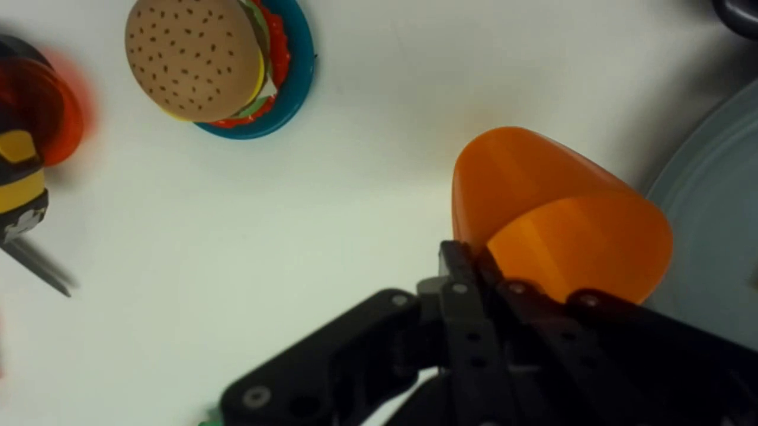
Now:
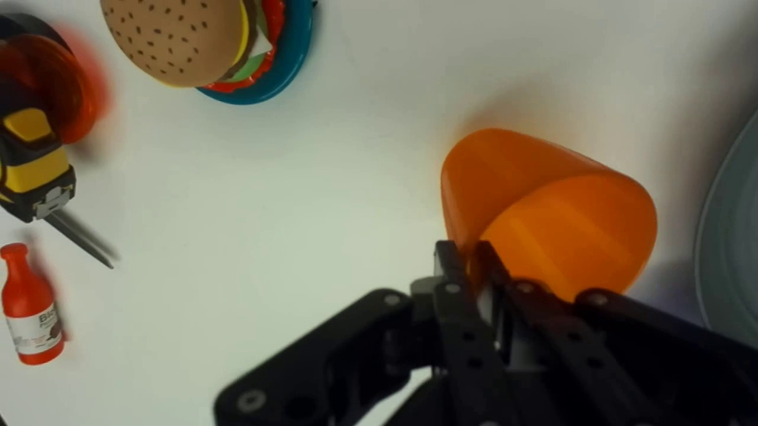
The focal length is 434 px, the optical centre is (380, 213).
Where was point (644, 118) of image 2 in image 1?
hidden
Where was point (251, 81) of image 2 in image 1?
[250, 119]
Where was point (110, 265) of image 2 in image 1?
[67, 293]
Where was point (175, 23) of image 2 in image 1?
[202, 66]
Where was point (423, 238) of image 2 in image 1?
[398, 267]
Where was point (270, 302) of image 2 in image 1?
[243, 330]
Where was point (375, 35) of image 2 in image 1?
[368, 87]
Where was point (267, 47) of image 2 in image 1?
[273, 91]
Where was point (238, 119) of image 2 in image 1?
[230, 152]
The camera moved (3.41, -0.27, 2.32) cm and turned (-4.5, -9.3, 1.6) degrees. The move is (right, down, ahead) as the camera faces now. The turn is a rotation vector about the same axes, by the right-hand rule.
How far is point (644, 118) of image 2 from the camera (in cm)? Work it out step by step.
Match in image 1: hidden, so can't triangulate
Estimated depth ≈ 21.3 cm
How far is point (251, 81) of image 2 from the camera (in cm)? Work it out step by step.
Match in image 1: (250, 119)
Lens distortion: small
With the camera's turn undone = (250, 119) rotated by (4.5, 9.3, -1.6) degrees = (319, 89)
Parallax in x = 319 - 251 = 68 px
Pixels from centre = 319 - 380 = -61 px
Depth = (focal length · move right - pixels from centre · move ahead) / parallax = (434 · 3.41 - (-61) · 2.32) / 68 = (1479.94 - (-141.52)) / 68 = 1621.46 / 68 = 23.8 cm
